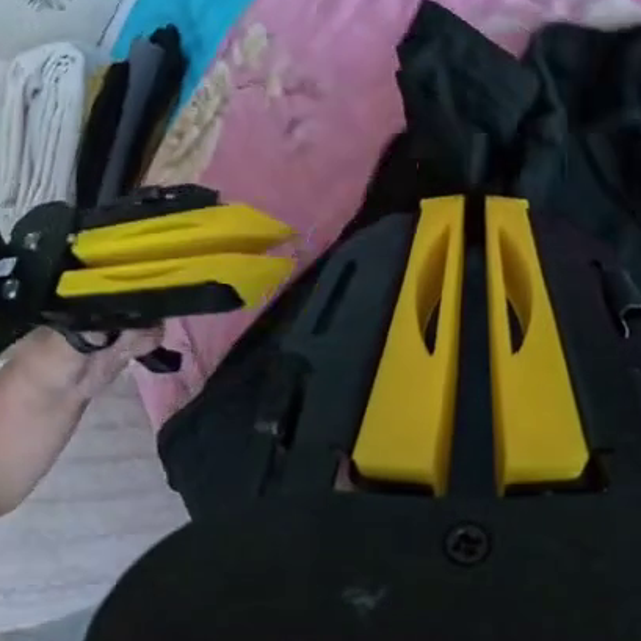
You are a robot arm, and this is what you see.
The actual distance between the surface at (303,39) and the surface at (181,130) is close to 25.7 centimeters.
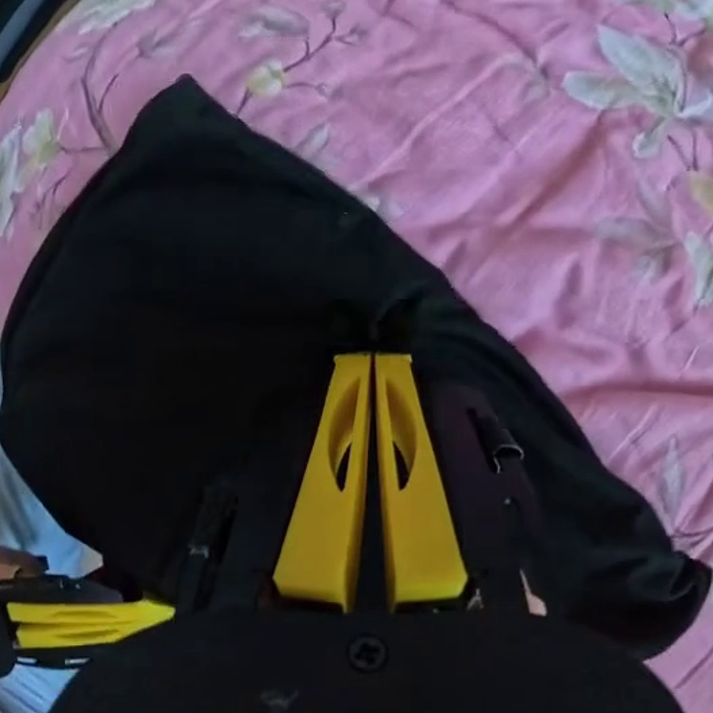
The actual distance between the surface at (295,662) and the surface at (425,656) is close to 1.8 centimeters.
